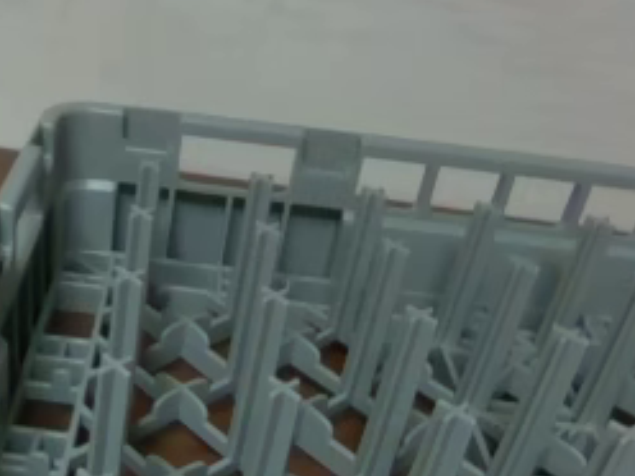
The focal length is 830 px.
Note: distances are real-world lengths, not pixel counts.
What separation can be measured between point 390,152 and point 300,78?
0.166 metres

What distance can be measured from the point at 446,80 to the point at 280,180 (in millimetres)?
177

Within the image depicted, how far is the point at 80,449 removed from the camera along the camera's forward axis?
0.321 meters

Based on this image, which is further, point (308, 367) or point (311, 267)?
point (311, 267)

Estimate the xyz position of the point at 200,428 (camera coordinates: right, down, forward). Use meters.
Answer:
(-0.050, 0.082, 0.355)

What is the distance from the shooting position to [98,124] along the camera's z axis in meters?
0.424

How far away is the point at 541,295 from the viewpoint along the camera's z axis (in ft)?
1.529

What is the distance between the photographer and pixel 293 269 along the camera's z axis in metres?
0.469

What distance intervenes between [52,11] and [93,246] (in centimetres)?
21.2

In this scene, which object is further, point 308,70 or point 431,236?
point 308,70

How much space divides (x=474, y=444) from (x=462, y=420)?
101mm

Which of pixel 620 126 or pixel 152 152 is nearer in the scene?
pixel 152 152

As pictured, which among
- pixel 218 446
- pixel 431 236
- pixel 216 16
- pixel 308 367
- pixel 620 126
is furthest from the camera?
pixel 620 126

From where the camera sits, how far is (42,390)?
354mm

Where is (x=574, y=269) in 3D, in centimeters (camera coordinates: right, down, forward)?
(12.2, 1.6, 44.7)

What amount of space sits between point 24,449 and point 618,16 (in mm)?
469

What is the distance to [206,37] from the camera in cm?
58.0

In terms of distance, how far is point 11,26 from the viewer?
1.852 feet

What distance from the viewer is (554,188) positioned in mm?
650

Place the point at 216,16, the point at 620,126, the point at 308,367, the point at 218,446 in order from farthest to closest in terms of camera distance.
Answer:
1. the point at 620,126
2. the point at 216,16
3. the point at 308,367
4. the point at 218,446

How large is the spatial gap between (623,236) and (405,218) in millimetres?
105

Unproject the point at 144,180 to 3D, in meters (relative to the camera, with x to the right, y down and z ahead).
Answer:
(-0.091, -0.030, 0.431)

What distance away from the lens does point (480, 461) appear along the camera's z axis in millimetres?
368
